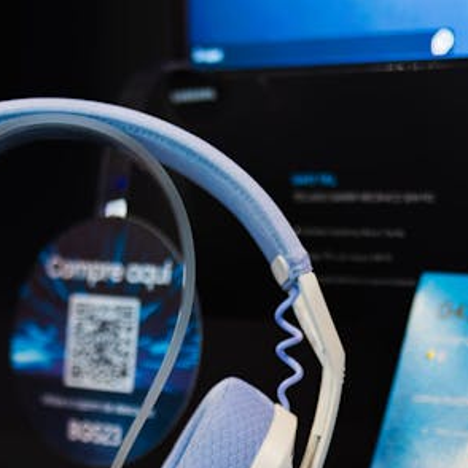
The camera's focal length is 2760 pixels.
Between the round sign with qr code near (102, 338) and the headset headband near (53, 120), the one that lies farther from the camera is the round sign with qr code.
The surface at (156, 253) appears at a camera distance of 1028 mm.
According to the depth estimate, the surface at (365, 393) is 1046 mm from the camera.
